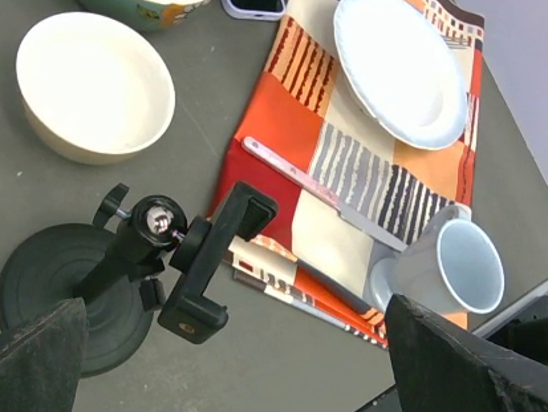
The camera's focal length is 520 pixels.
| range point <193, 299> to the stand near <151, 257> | 4.1 cm |
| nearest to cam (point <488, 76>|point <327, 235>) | point <327, 235> |
